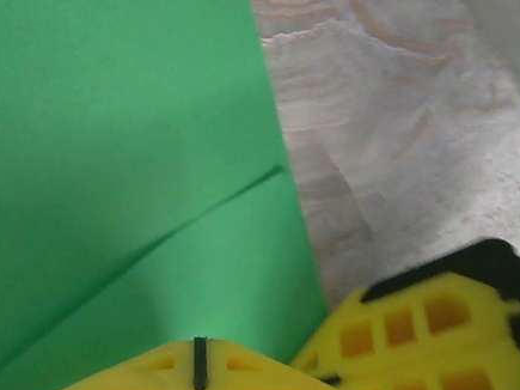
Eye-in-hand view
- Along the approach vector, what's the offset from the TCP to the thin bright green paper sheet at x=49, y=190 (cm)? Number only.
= 1.1
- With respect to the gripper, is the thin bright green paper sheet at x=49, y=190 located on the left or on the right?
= left
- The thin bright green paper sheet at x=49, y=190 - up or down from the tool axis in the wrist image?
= up
